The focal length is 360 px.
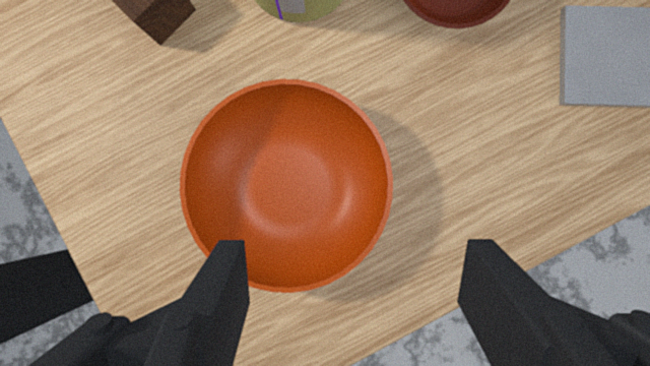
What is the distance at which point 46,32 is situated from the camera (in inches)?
9.63

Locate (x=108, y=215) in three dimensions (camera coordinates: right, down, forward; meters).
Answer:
(-0.146, 0.022, 0.241)

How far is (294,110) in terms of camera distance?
0.23m

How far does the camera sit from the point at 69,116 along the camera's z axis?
9.57 inches

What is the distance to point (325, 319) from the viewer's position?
239 mm

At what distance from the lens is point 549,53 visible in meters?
0.24

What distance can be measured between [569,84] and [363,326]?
0.689 ft

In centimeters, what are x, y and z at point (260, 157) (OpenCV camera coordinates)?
(-4.3, -1.7, 23.8)

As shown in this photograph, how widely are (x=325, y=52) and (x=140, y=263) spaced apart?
189 millimetres

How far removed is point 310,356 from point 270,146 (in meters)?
0.14

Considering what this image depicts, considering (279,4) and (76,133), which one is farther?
(76,133)

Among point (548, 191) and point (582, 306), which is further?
point (582, 306)

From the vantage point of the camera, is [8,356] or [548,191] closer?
[548,191]

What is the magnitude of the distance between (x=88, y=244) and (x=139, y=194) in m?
0.05

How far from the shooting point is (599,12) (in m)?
0.24

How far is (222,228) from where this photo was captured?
8.87 inches

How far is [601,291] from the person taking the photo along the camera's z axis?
40.78 inches

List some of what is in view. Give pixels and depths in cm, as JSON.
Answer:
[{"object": "bowl", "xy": [287, 183], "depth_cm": 23.7}, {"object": "tile", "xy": [604, 56], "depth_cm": 23.7}]
